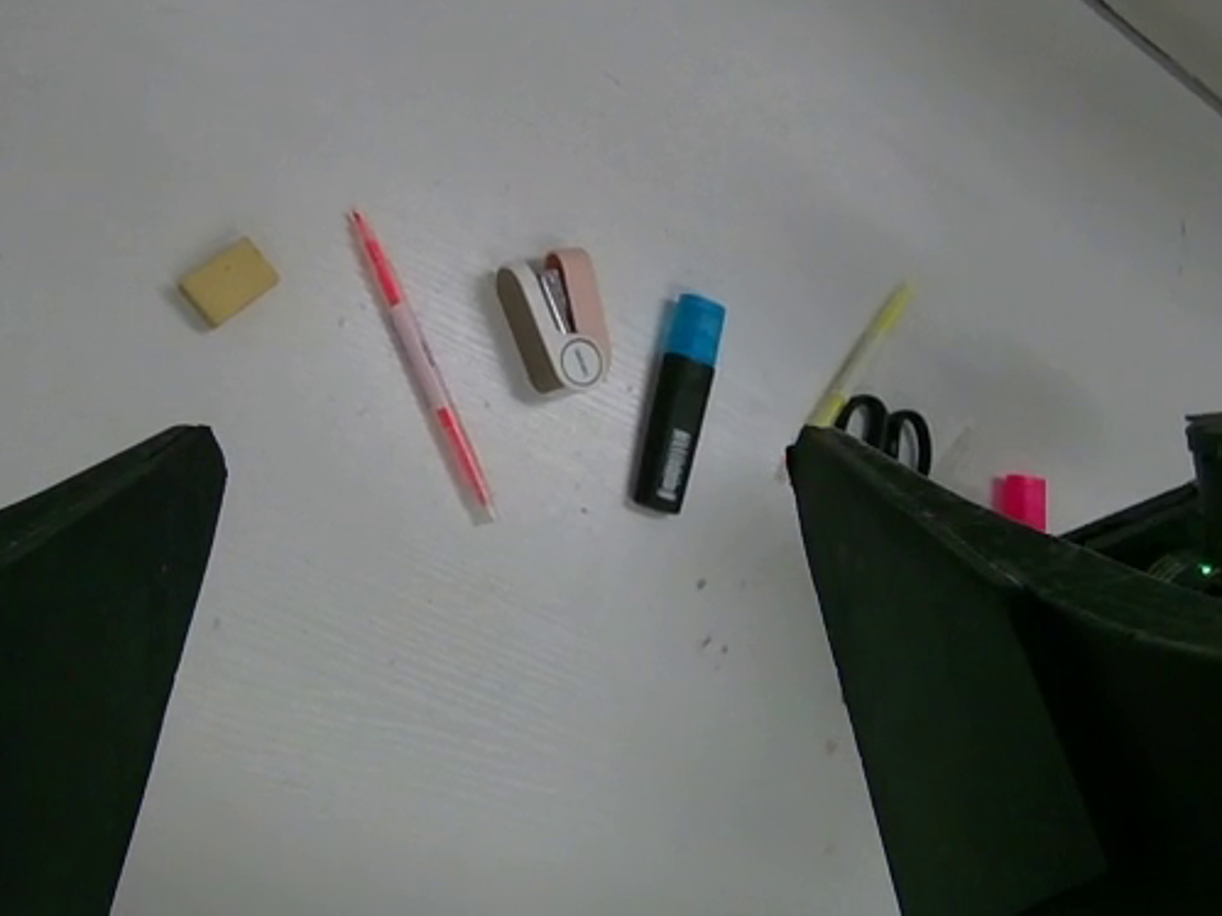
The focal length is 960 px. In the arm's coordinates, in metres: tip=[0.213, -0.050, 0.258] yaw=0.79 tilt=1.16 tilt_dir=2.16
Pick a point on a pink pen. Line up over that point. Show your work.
Pink pen: at (419, 358)
Where the gripper would land: (261, 520)
Offset right in the image ~ 0.062 m
Offset up in the image ~ 0.068 m
Image right, in the arm's axes = (cos(yaw), sin(yaw)) = (cos(0.79), sin(0.79)) = (0.704, 0.710)
Image up, in the arm's axes = (-sin(yaw), cos(yaw)) = (-0.710, 0.704)
Move = offset right * image right + offset up * image up = 0.062 * (0.704, 0.710) + 0.068 * (-0.710, 0.704) = (-0.005, 0.092) m
Goal = tip + move = (0.213, -0.050) + (-0.005, 0.092) = (0.208, 0.042) m
Distance to move = sqrt((-0.005)**2 + 0.092**2) = 0.092 m
Lined up before moving (within 0.02 m)? 0.092 >= 0.02, so no
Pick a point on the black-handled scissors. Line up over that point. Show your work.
Black-handled scissors: at (887, 427)
Where the gripper would land: (261, 520)
Offset right in the image ~ 0.324 m
Offset up in the image ~ 0.052 m
Image right, in the arm's axes = (cos(yaw), sin(yaw)) = (cos(0.79), sin(0.79)) = (0.704, 0.710)
Image up, in the arm's axes = (-sin(yaw), cos(yaw)) = (-0.710, 0.704)
Move = offset right * image right + offset up * image up = 0.324 * (0.704, 0.710) + 0.052 * (-0.710, 0.704) = (0.191, 0.267) m
Goal = tip + move = (0.213, -0.050) + (0.191, 0.267) = (0.404, 0.217) m
Distance to move = sqrt(0.191**2 + 0.267**2) = 0.328 m
Lined up before moving (within 0.02 m)? 0.328 >= 0.02, so no
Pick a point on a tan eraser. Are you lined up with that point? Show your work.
Tan eraser: at (238, 273)
Where the gripper would land: (261, 520)
Offset right in the image ~ -0.016 m
Offset up in the image ~ 0.096 m
Image right, in the arm's axes = (cos(yaw), sin(yaw)) = (cos(0.79), sin(0.79)) = (0.704, 0.710)
Image up, in the arm's axes = (-sin(yaw), cos(yaw)) = (-0.710, 0.704)
Move = offset right * image right + offset up * image up = -0.016 * (0.704, 0.710) + 0.096 * (-0.710, 0.704) = (-0.079, 0.056) m
Goal = tip + move = (0.213, -0.050) + (-0.079, 0.056) = (0.134, 0.006) m
Distance to move = sqrt((-0.079)**2 + 0.056**2) = 0.097 m
Lined up (within 0.02 m)? 0.097 >= 0.02, so no
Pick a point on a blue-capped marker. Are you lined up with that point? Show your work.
Blue-capped marker: at (686, 366)
Where the gripper would land: (261, 520)
Offset right in the image ~ 0.191 m
Offset up in the image ~ 0.073 m
Image right, in the arm's axes = (cos(yaw), sin(yaw)) = (cos(0.79), sin(0.79)) = (0.704, 0.710)
Image up, in the arm's axes = (-sin(yaw), cos(yaw)) = (-0.710, 0.704)
Move = offset right * image right + offset up * image up = 0.191 * (0.704, 0.710) + 0.073 * (-0.710, 0.704) = (0.083, 0.187) m
Goal = tip + move = (0.213, -0.050) + (0.083, 0.187) = (0.296, 0.137) m
Distance to move = sqrt(0.083**2 + 0.187**2) = 0.205 m
Lined up (within 0.02 m)? 0.205 >= 0.02, so no
